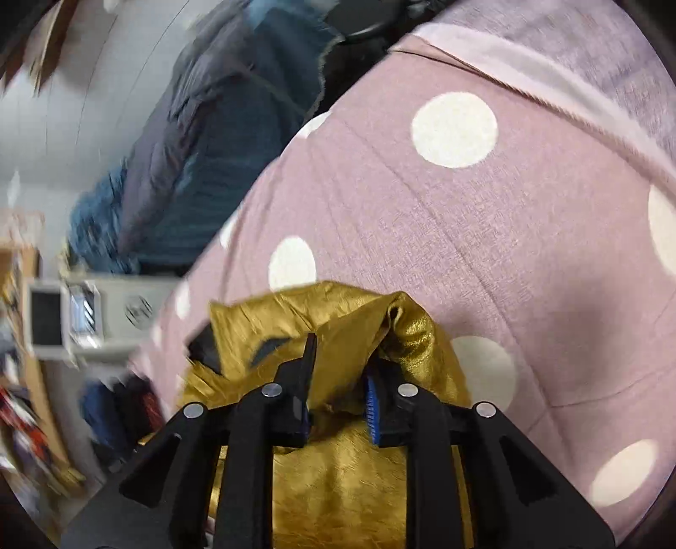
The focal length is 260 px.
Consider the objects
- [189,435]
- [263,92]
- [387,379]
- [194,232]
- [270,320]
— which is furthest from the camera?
[194,232]

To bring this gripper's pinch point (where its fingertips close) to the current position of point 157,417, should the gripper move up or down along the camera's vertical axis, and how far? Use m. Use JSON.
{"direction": "down", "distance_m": 0.358}

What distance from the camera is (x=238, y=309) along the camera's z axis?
259 mm

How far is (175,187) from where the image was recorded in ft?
2.525

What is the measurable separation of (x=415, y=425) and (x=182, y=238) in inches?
57.99

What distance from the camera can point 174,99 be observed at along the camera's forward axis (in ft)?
1.547

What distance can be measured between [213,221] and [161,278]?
49.3cm

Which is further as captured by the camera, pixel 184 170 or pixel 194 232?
pixel 194 232

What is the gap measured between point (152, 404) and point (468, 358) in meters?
0.777

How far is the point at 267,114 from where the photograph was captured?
22.95 inches

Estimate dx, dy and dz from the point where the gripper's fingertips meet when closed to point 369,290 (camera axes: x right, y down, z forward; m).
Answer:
(0.024, -0.025, 0.061)

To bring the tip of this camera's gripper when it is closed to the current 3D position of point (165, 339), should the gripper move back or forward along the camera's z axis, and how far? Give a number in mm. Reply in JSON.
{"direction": "forward", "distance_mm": 327}

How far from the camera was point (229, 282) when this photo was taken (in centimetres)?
31.4

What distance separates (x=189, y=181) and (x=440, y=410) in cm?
94.5

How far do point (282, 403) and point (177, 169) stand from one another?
859 mm

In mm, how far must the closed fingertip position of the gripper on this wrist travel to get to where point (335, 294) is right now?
74

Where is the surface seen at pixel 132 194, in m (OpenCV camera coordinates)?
(-0.995, -0.397, 0.950)

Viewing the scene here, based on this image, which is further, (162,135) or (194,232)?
(194,232)

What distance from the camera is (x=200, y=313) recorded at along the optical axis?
34.7cm

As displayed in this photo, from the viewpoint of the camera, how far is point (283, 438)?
2.49 inches

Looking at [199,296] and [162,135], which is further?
[162,135]

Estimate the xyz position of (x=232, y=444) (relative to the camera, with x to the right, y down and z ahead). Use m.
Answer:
(-0.026, 0.043, 0.053)

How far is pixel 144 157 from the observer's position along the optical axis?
2.758 feet

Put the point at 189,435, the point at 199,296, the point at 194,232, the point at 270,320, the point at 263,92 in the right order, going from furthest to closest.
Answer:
the point at 194,232 → the point at 263,92 → the point at 199,296 → the point at 270,320 → the point at 189,435

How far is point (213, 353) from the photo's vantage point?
298 mm

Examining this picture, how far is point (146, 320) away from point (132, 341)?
0.440ft

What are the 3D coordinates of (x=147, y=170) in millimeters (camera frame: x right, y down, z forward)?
(-699, -391, 730)
